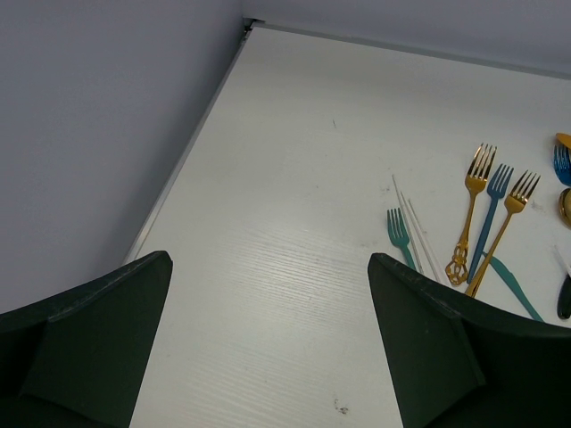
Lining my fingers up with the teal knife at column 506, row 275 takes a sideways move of 27.0 cm to the right.
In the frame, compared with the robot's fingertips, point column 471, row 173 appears higher.
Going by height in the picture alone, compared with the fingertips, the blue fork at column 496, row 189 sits higher.
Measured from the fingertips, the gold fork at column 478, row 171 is 43.2 cm away.
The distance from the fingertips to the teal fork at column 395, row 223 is 33.2 cm.
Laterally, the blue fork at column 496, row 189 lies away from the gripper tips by 29.0 cm to the right.
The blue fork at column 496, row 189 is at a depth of 45.9 cm.
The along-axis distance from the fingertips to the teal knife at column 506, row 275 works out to 12.7 cm.
